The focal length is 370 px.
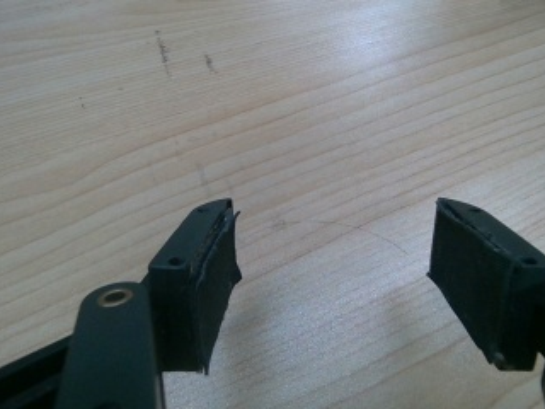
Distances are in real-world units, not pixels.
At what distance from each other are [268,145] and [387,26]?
10.5 centimetres

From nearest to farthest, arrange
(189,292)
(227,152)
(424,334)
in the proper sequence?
(189,292), (424,334), (227,152)

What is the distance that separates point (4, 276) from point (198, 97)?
4.16 inches

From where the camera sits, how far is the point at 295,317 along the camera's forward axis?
0.394ft

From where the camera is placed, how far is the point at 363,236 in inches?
5.26

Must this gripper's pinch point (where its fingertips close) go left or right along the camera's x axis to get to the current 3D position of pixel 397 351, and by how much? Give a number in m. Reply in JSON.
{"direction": "right", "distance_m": 0.022}

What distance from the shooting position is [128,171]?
158 millimetres

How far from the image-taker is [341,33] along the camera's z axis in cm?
19.7

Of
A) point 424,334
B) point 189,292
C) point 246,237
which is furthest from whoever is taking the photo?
point 246,237

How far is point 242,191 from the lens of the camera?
148 millimetres

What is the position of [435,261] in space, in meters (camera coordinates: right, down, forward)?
(0.044, 0.015, 0.096)

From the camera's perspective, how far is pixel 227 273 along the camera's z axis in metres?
0.095

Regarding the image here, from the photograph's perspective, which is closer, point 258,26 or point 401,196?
point 401,196

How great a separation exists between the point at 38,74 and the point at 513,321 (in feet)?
0.746

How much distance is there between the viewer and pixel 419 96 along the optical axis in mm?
169

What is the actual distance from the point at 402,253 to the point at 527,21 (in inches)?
6.45

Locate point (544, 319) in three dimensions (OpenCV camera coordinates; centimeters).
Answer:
(4.9, 2.1, 6.4)

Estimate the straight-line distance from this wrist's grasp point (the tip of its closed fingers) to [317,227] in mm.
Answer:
24

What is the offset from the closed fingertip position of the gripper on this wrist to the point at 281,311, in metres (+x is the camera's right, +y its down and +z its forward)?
(-0.014, 0.028, 0.009)

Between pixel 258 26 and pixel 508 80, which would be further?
pixel 258 26

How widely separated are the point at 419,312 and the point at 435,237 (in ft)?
0.120

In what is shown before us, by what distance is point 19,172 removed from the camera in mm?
162

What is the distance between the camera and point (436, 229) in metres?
0.091

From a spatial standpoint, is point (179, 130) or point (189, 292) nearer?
point (189, 292)

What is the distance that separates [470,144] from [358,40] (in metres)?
0.084

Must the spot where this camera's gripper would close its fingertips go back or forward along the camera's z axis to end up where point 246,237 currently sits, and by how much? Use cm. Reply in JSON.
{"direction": "forward", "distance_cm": 2.5}

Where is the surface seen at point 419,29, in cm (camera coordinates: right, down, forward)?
(8.0, -9.5, 19.5)
